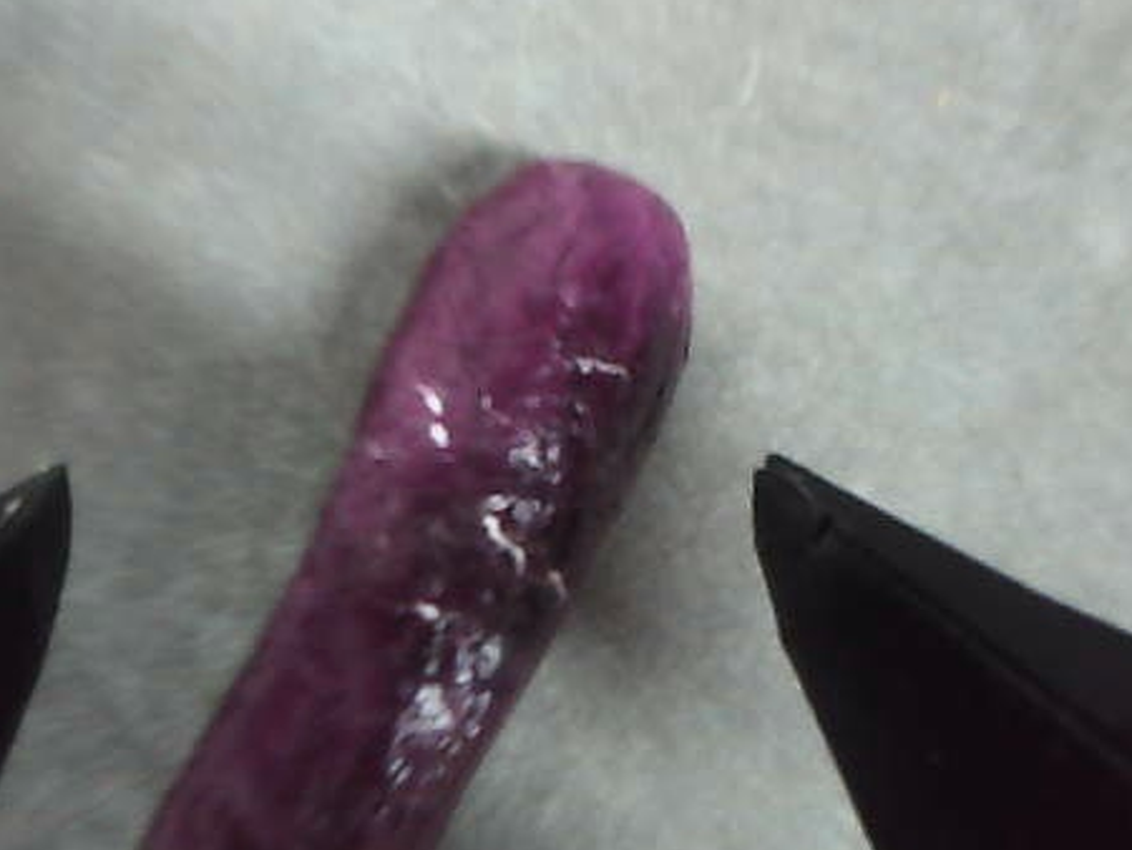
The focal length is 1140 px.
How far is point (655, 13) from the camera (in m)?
0.193
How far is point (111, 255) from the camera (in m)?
0.192
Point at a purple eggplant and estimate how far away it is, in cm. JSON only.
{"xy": [532, 365], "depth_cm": 14.7}
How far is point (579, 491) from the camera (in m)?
0.148
